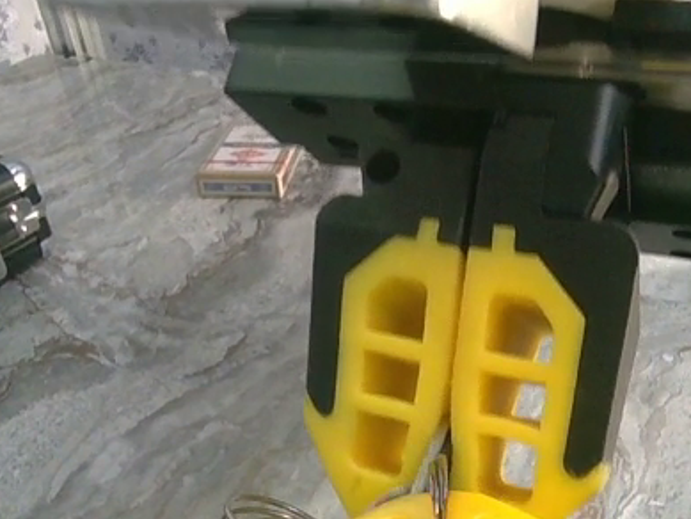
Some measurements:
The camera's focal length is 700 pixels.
the camera and the point at (x=130, y=367) less than 18 in apart? Yes or no? yes
How far into the scene is the point at (x=9, y=185), counting from the camera (inches)? 16.0 in
I'd like to know the distance between the point at (x=230, y=176) and the point at (x=583, y=73). (Unit: inches) 15.8 in
Taking depth into account, what's the distance between the point at (x=690, y=507) and the point at (x=9, y=185) (inches)? 15.0 in
Checking: how far is the point at (x=690, y=507) from my camera right now (inches)? 10.4 in
